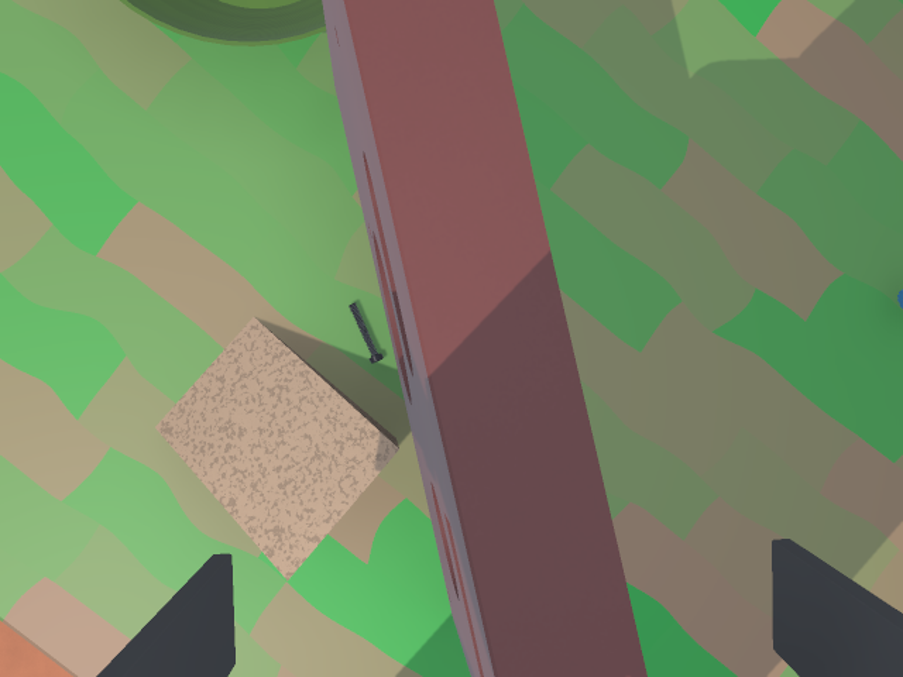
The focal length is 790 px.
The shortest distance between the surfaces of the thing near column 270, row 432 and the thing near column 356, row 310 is 0.5 in.
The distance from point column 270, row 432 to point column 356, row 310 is 2.0 in.
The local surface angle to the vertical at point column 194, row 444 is 58 degrees.
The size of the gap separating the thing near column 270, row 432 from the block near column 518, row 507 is 0.2 in.
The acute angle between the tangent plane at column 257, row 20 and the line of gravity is 42 degrees.
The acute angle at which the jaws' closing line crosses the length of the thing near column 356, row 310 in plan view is 67 degrees.
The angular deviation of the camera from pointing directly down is 6 degrees.
